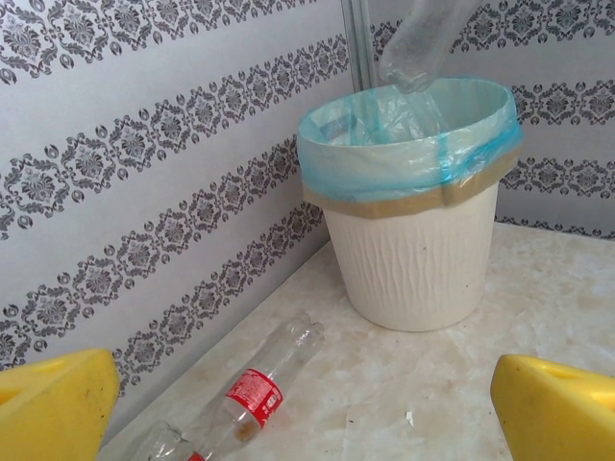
Forward distance along the gripper's pointing direction, fingertips to the bin at (413, 259), in cm? Roughly is fine.
About 34cm

sideways move needed to align with the bin at (413, 259), in cm? Roughly is fine.
13cm to the right

